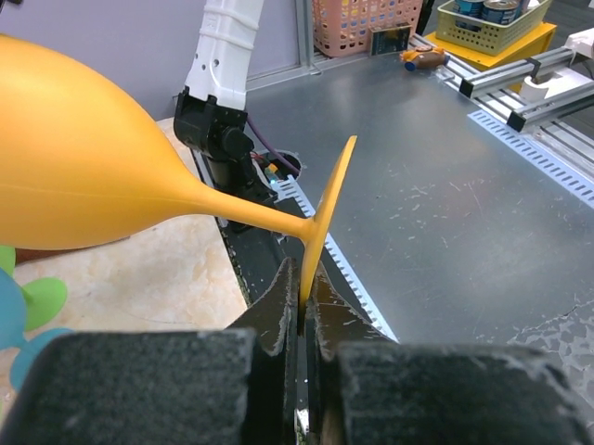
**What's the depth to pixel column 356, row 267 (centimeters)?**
Around 45 cm.

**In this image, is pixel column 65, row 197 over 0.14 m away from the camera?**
No.

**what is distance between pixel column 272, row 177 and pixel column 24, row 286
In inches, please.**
My estimate is 14 in.

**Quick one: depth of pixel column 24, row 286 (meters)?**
Somewhere near 0.46 m.

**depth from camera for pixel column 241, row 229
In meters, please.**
Pixel column 241, row 229 sits about 0.50 m away.

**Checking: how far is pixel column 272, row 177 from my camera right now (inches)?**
22 in.

